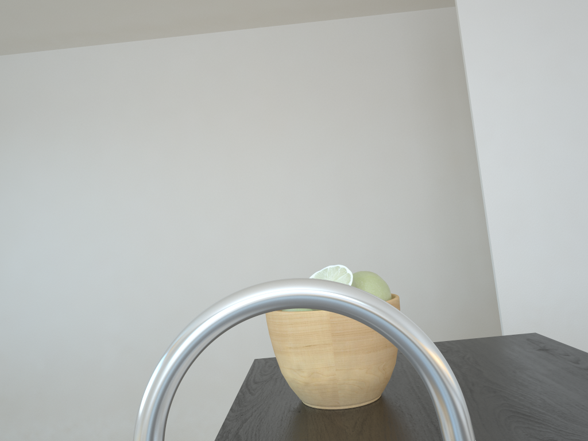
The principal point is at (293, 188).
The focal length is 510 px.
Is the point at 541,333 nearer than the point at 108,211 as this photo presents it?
Yes

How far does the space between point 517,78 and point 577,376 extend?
155 cm

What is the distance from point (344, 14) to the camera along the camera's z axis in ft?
11.3

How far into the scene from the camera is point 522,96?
2023mm

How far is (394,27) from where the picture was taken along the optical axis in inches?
137

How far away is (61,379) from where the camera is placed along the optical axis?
10.8 feet

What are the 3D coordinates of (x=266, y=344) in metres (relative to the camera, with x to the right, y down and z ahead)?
(-0.18, 1.00, 3.27)

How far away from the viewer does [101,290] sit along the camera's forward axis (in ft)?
11.0

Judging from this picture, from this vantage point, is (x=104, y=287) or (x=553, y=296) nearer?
(x=553, y=296)

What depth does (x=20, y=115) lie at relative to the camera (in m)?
3.50

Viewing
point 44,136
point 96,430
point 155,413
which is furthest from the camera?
point 44,136

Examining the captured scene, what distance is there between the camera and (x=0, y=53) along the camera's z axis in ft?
11.5

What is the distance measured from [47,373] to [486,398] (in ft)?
10.9

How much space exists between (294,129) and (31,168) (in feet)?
5.93

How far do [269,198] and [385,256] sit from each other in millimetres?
847

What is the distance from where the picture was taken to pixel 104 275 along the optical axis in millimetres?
3352

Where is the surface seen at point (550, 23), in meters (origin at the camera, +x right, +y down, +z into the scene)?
(1.04, -0.67, 2.05)

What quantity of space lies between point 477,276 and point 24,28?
10.7ft

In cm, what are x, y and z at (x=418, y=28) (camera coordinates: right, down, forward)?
(85, -109, 347)

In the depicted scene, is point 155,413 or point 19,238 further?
point 19,238

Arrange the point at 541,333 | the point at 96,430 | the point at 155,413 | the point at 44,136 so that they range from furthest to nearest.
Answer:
the point at 44,136 → the point at 96,430 → the point at 541,333 → the point at 155,413

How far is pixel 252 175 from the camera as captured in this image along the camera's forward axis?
340cm

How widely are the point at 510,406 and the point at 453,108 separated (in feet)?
9.77
